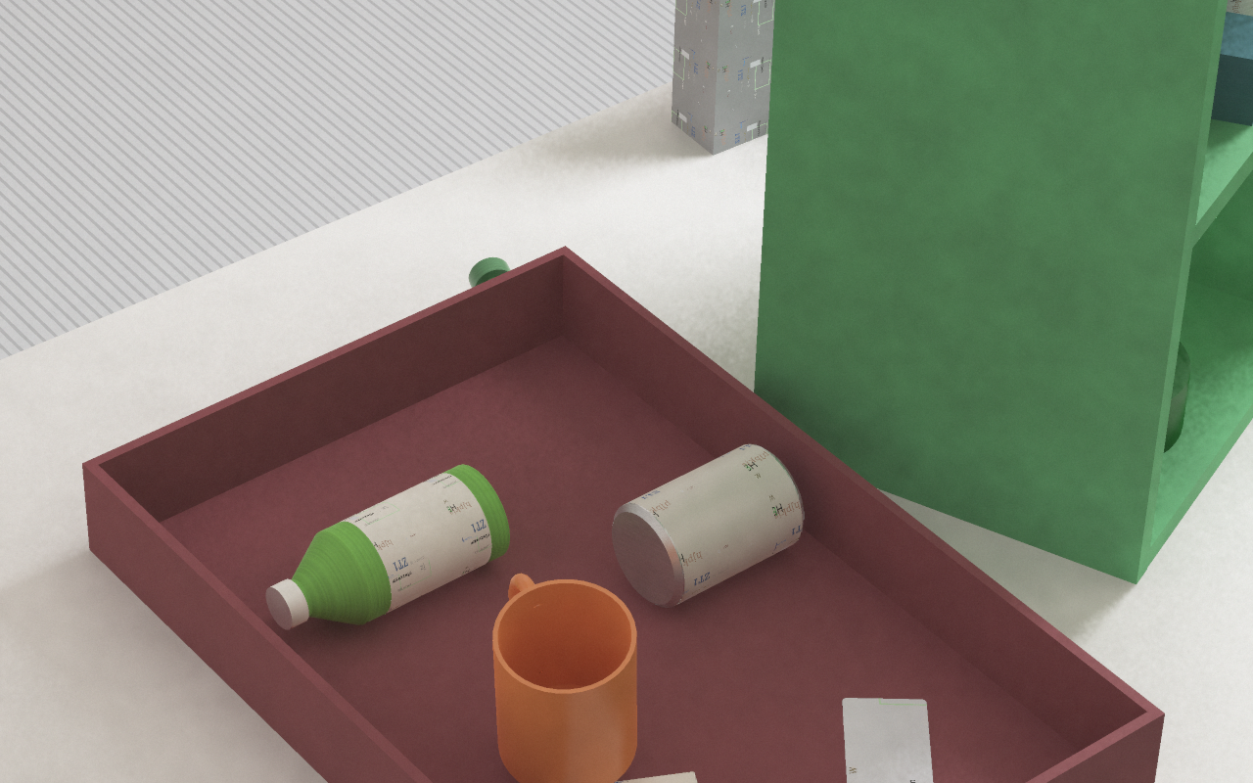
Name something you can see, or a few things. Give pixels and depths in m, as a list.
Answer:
- bottle (395, 551): 2.478 m
- can (708, 525): 2.494 m

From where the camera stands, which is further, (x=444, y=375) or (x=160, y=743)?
(x=444, y=375)

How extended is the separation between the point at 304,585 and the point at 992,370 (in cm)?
47.0

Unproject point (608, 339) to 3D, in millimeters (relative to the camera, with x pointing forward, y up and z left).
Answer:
(2703, 37, 13)

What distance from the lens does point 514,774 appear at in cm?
236.5

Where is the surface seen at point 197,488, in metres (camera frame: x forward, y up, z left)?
(2.590, -0.066, 0.289)

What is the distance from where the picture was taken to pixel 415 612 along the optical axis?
8.263 ft

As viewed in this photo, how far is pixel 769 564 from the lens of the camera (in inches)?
100.92

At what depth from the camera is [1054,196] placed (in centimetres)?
241.4

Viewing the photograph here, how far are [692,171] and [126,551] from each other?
0.616m

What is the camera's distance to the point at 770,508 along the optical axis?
2.518 meters

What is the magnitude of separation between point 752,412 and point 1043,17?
384mm

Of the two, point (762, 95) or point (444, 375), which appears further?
point (762, 95)

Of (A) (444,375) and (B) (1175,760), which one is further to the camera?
(A) (444,375)

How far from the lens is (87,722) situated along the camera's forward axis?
243.5cm

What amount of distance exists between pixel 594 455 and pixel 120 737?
0.410 m

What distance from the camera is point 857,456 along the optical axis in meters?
2.625

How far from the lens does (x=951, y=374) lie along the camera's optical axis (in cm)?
254.0
